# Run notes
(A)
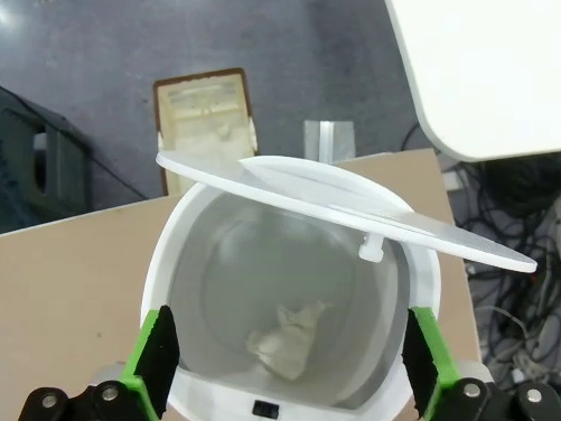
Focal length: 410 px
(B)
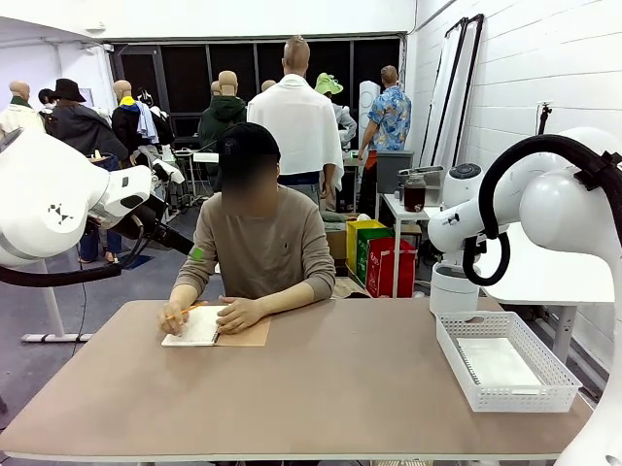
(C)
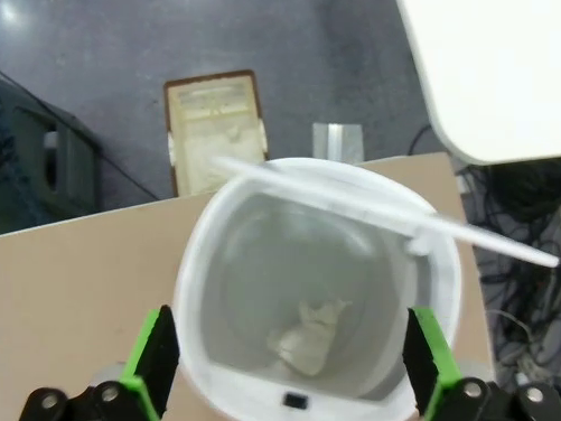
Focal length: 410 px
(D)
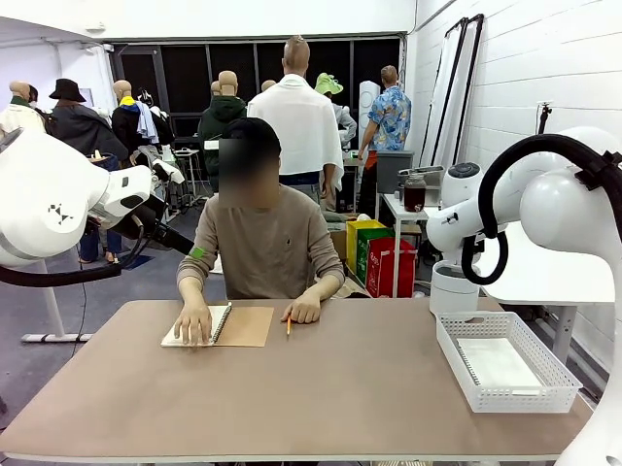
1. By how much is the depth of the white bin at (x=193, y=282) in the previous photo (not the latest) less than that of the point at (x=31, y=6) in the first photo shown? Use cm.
106 centimeters.
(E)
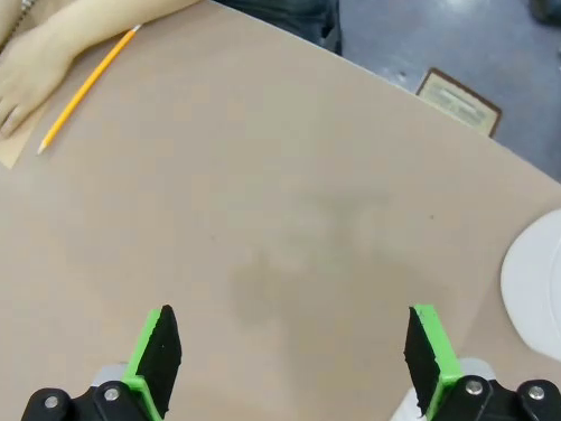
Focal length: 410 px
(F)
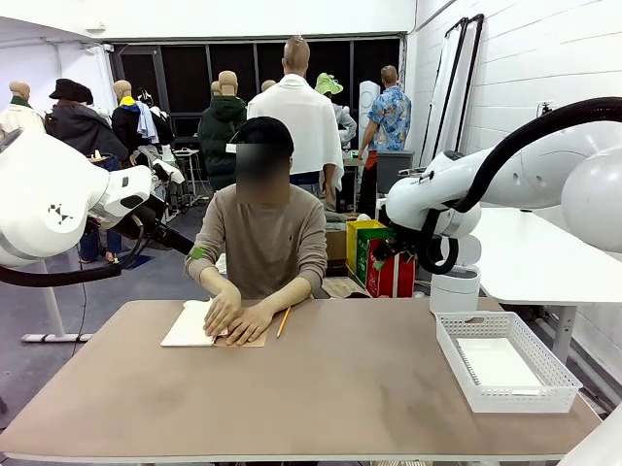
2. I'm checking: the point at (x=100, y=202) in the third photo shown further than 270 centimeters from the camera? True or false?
False.
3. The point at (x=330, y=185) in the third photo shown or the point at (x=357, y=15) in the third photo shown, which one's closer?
The point at (x=330, y=185) in the third photo shown.
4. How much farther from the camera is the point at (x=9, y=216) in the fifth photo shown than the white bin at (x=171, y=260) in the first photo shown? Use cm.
20 centimeters.
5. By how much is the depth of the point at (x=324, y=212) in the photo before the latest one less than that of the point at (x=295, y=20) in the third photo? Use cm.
96 centimeters.
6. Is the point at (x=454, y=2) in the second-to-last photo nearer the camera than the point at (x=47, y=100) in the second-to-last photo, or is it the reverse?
The point at (x=47, y=100) in the second-to-last photo.
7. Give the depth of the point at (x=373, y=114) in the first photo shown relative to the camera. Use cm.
128 centimeters.
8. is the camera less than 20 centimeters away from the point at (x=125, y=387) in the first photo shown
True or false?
True.
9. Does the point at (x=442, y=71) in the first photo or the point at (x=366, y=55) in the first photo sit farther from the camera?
The point at (x=366, y=55) in the first photo.
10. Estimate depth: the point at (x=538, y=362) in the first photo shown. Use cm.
118 centimeters.
